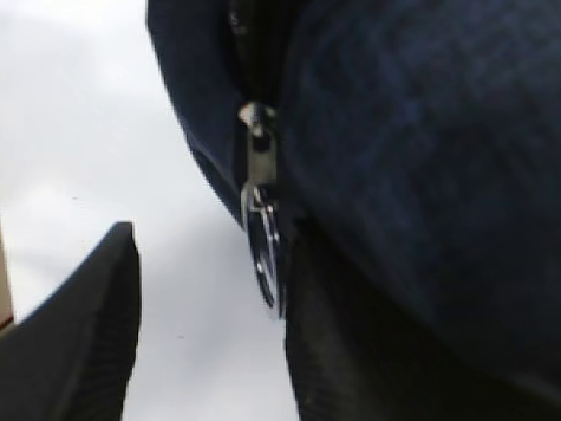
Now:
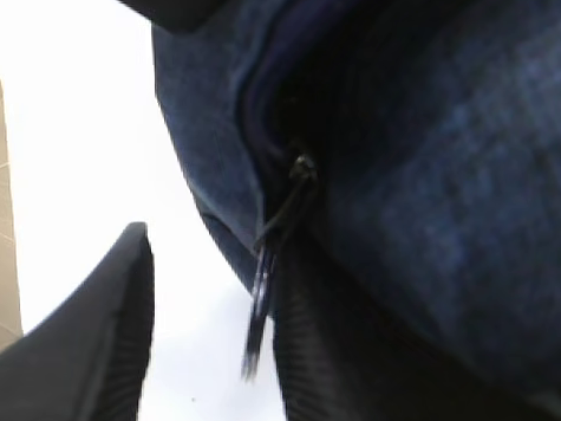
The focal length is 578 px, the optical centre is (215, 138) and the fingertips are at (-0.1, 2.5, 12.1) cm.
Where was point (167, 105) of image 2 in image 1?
[159, 30]
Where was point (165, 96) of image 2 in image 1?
[158, 21]
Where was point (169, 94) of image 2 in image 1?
[162, 18]
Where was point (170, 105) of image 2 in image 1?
[162, 30]
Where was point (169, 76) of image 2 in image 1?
[164, 0]
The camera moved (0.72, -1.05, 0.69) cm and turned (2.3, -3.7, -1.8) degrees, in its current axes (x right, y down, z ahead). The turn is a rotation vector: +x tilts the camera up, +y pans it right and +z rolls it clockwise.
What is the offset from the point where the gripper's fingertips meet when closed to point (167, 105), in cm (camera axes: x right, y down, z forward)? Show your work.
Match in image 1: (159, 30)
Lens distortion: small
With the camera's turn undone = (159, 30) rotated by (-2.3, 3.7, 1.8) degrees = (200, 53)
Disparity in y = 53 - 105 = -52 px
Pixels from centre = 53 - 138 = -85 px
Depth = (focal length * move down - pixels from centre * move ahead) / disparity = (578 * (-1.05) - (-85) * 0.69) / (-52) = (-606.9 - (-58.65)) / (-52) = -548.25 / (-52) = 10.5 cm
Right of the camera = (x - centre x) * depth / focal length = (167 - 215) * 10.5 / 578 = -0.9 cm
Down from the camera = (y - centre y) * depth / focal length = (105 - 138) * 10.5 / 578 = -0.6 cm
Offset = (right, down, depth) - fingertips = (-0.9, -0.6, 10.5) - (-0.1, 2.5, 12.1) = (-0.8, -3.1, -1.6) cm
Between the fingers? no
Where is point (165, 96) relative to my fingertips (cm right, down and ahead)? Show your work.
Match in image 1: (158, 21)
Lens distortion: small
With the camera's turn undone = (158, 21) rotated by (-2.3, 3.7, 1.8) degrees = (199, 44)
Disparity in y = 44 - 96 = -52 px
Pixels from centre = 44 - 138 = -94 px
Depth = (focal length * move down - pixels from centre * move ahead) / disparity = (578 * (-1.05) - (-94) * 0.69) / (-52) = (-606.9 - (-64.86)) / (-52) = -542.04 / (-52) = 10.4 cm
Right of the camera = (x - centre x) * depth / focal length = (165 - 215) * 10.4 / 578 = -0.9 cm
Down from the camera = (y - centre y) * depth / focal length = (96 - 138) * 10.4 / 578 = -0.8 cm
Offset = (right, down, depth) - fingertips = (-0.9, -0.8, 10.4) - (-0.1, 2.5, 12.1) = (-0.8, -3.3, -1.7) cm
Between the fingers? no
